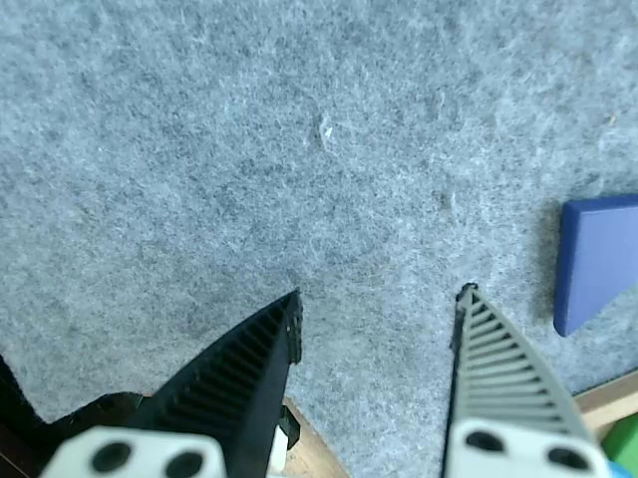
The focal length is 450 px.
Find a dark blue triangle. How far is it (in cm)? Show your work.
Pixel: (598, 259)
Edge pixels: (595, 198), (595, 315)
Span in the image = 315 - 198 = 117 px
Physical span ~ 3.9 cm
Depth = focal length * physical span / span in the image = 450 * 3.9 / 117 = 15.0 cm
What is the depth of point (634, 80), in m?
0.13
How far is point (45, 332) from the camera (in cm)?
16.6
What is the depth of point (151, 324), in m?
0.16
